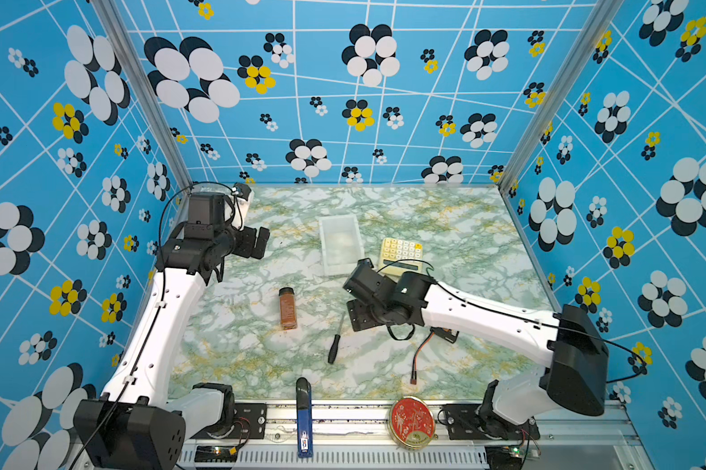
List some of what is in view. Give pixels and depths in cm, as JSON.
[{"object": "brown spice bottle", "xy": [287, 299], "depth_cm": 91.0}, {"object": "blue black utility knife", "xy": [303, 388], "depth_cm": 75.9}, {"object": "red round tin", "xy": [412, 420], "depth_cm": 71.8}]
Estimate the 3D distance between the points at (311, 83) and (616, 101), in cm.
76.3
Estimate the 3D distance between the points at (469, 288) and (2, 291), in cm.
105.7
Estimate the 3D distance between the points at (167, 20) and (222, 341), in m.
0.836
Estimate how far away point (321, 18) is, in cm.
83.3
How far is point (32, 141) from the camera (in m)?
0.624
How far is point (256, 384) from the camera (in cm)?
80.9
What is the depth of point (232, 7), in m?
0.811
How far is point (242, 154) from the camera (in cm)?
117.2
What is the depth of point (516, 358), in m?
0.836
